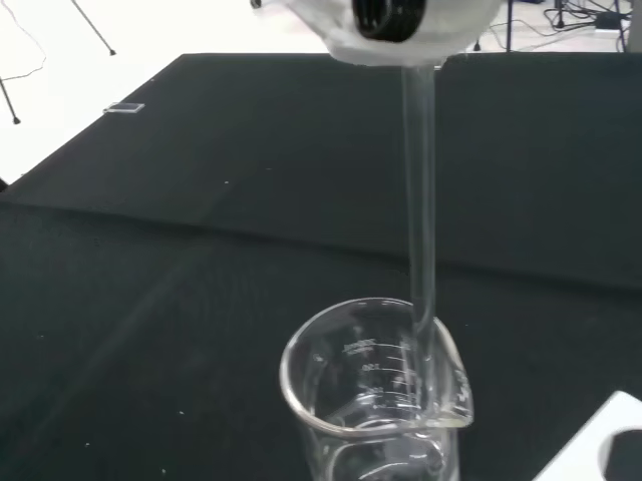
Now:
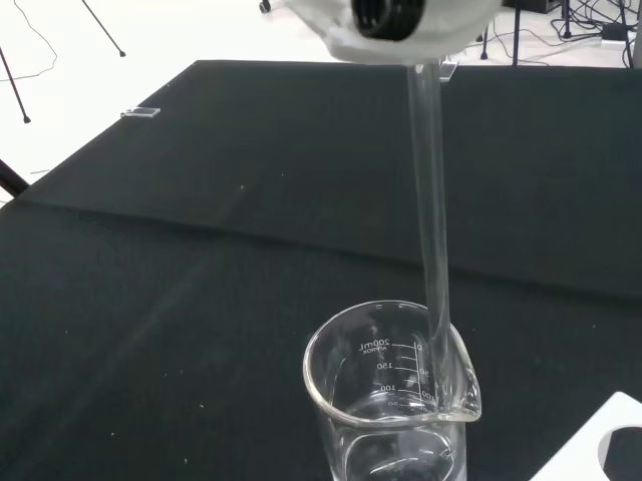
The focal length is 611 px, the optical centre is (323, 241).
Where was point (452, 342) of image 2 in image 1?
[440, 343]
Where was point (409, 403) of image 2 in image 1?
[398, 405]
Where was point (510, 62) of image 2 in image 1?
[503, 51]
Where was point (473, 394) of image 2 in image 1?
[463, 397]
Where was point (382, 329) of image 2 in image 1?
[367, 328]
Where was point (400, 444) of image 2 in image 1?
[387, 452]
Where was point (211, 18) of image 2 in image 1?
[201, 14]
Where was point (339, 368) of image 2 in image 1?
[320, 372]
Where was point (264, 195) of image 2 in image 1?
[249, 191]
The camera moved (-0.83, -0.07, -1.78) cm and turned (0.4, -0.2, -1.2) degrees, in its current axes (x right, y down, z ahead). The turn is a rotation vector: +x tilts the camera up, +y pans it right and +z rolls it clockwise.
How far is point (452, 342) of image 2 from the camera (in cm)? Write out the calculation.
Same point in image 1: (440, 343)
Lens distortion: small
With the camera's turn undone = (440, 343) rotated by (-0.4, 0.2, 1.2) degrees = (440, 350)
Parallax in x = 440 - 452 = -12 px
Pixels from centre = 440 - 323 = 117 px
Depth = (focal length * move right - pixels from centre * move ahead) / parallax = (611 * (-0.83) - 117 * (-1.78)) / (-12) = (-507.13 - (-208.26)) / (-12) = -298.87 / (-12) = 24.9 cm
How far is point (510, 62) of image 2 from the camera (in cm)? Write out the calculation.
Same point in image 1: (503, 51)
Lens distortion: small
With the camera's turn undone = (503, 51) rotated by (-0.4, 0.2, 1.2) degrees = (509, 59)
Parallax in y = 59 - 62 = -3 px, too small to triangulate
Depth: about 233.8 cm
